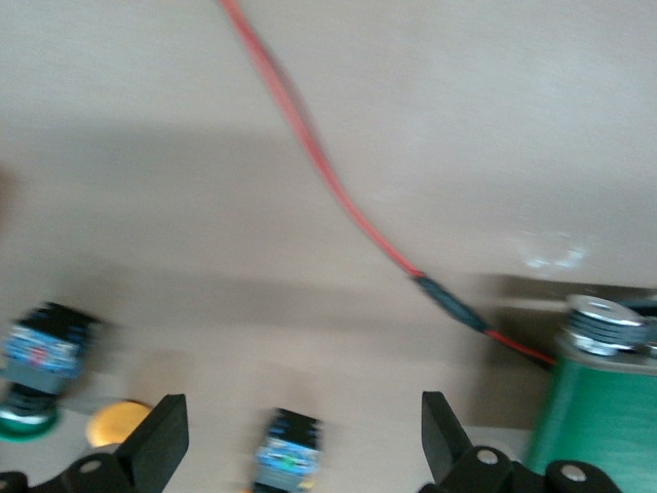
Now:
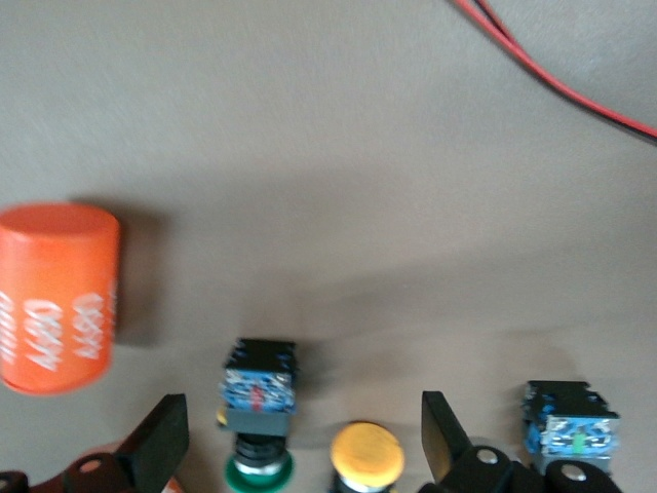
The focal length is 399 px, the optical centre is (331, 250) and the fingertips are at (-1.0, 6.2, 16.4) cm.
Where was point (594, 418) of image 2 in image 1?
[305, 447]
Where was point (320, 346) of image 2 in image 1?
[119, 330]
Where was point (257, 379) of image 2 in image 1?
[42, 340]
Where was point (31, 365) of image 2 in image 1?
out of view
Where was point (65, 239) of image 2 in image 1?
out of view
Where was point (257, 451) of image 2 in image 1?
[25, 401]
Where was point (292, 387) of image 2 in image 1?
[76, 356]
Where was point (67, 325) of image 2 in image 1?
out of view
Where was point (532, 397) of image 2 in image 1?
[273, 420]
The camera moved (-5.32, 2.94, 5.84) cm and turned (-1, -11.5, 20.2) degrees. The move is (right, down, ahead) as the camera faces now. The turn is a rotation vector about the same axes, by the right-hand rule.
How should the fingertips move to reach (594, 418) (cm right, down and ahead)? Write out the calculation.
Match in image 1: (305, 447)
Lens distortion: small
With the camera's turn undone = (305, 447) rotated by (1, 11.5, -20.2) degrees = (454, 426)
Shift in x = 454 - 594 = -140 px
Pixels from centre = 454 - 331 = 123 px
Depth = (focal length * move right - pixels from centre * move ahead) / shift = (399 * (-5.32) - 123 * 5.84) / (-140) = (-2122.68 - 718.32) / (-140) = -2841 / (-140) = 20.3 cm
Right of the camera: about 13.6 cm
Down from the camera: about 8.6 cm
From the fingertips = (right, down, depth) - fingertips = (13.6, 8.6, 20.3) - (-1.0, 6.2, 16.4) = (14.6, 2.4, 3.9) cm
Would the fingertips close on that exact spot? no
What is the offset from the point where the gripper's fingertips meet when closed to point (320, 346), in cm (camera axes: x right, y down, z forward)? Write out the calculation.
Match in image 1: (119, 330)
Lens distortion: small
With the camera's turn undone = (119, 330) rotated by (1, 11.5, -20.2) degrees = (247, 367)
Shift in x = 247 - 320 = -73 px
Pixels from centre = 247 - 331 = -84 px
Depth = (focal length * move right - pixels from centre * move ahead) / shift = (399 * (-5.32) - (-84) * 5.84) / (-73) = (-2122.68 - (-490.56)) / (-73) = -1632.12 / (-73) = 22.4 cm
Right of the camera = (x - centre x) * depth / focal length = (320 - 331) * 22.4 / 399 = -0.6 cm
Down from the camera = (y - centre y) * depth / focal length = (346 - 250) * 22.4 / 399 = 5.4 cm
From the fingertips = (right, down, depth) - fingertips = (-0.6, 5.4, 22.4) - (-1.0, 6.2, 16.4) = (0.4, -0.8, 6.0) cm
Would the fingertips close on that exact spot? no
